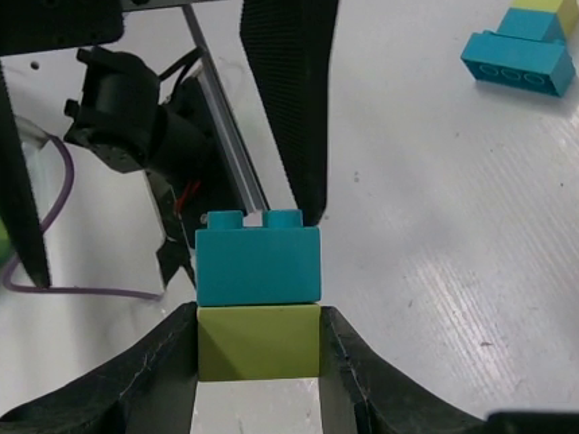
[request] Moving straight at a fixed speed, which of the teal lego at (520, 23) or the small teal brick at (269, 264) would take the camera fewer seconds to touch?
[reply] the small teal brick
[request] If the teal lego at (520, 23) tows the small teal brick at (269, 264) behind it, which way is the pair heading in the image, right or left?
[reply] right
[request] If paper is unrolled rightward across the image from beyond both, which of the teal lego at (520, 23) or the small teal brick at (269, 264) vanishes under it second?
[reply] the teal lego
[request] Treating the picture as a map oriented with north at the top, which is further south: the small teal brick at (269, 264) or the teal lego at (520, 23)?
[reply] the small teal brick
